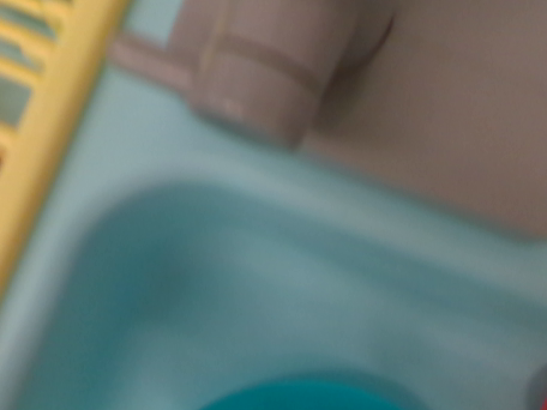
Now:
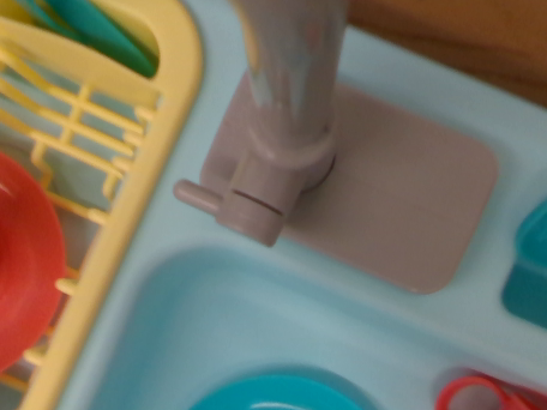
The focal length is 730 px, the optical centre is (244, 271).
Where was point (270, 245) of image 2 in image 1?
[292, 148]
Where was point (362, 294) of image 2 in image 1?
[441, 248]
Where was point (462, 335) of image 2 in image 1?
out of view
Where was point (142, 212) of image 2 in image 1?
[71, 127]
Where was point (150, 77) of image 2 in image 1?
out of view
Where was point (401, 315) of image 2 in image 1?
[506, 282]
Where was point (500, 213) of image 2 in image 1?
out of view
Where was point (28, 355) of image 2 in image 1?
out of view
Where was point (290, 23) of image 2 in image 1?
out of view
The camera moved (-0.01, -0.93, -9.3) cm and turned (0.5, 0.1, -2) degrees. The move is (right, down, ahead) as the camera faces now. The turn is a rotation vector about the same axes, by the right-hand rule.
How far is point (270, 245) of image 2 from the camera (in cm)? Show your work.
Match in image 1: (292, 148)
Lens distortion: small
Corrected for the turn = (292, 148) rotated by (-0.5, -0.1, 2) degrees = (295, 156)
Disparity in y = 156 - 245 = -89 px
Pixels from centre = 156 - 271 = -115 px
Depth = (focal length * move down - pixels from centre * move ahead) / disparity = (730 * (-0.93) - (-115) * (-9.3)) / (-89) = (-678.9 - 1069.5) / (-89) = -1748.4 / (-89) = 19.6 cm
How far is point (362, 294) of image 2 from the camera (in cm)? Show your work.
Match in image 1: (441, 248)
Lens distortion: small
Corrected for the turn = (441, 248) rotated by (-0.5, -0.1, 2) degrees = (440, 261)
Disparity in x = 440 - 362 = 78 px
Pixels from centre = 440 - 244 = 196 px
Depth = (focal length * move right - pixels from centre * move ahead) / disparity = (730 * (-0.01) - 196 * (-9.3)) / 78 = (-7.3 - (-1822.8)) / 78 = 1815.5 / 78 = 23.3 cm
